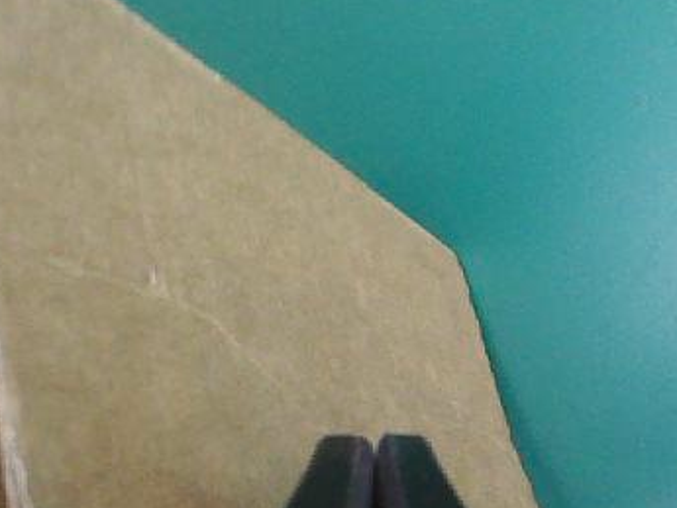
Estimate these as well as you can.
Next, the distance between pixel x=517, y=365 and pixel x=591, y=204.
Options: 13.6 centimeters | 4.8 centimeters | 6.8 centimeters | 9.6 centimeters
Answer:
4.8 centimeters
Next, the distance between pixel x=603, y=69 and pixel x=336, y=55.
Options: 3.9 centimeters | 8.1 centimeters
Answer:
8.1 centimeters
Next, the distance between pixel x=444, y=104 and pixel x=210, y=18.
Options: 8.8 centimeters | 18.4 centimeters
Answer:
8.8 centimeters
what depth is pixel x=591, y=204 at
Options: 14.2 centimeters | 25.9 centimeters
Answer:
25.9 centimeters
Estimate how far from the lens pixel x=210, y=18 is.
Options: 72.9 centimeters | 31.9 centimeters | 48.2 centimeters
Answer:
31.9 centimeters
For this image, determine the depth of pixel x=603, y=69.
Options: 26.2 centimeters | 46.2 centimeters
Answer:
26.2 centimeters
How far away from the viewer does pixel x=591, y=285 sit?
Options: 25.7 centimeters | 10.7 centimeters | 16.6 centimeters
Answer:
25.7 centimeters
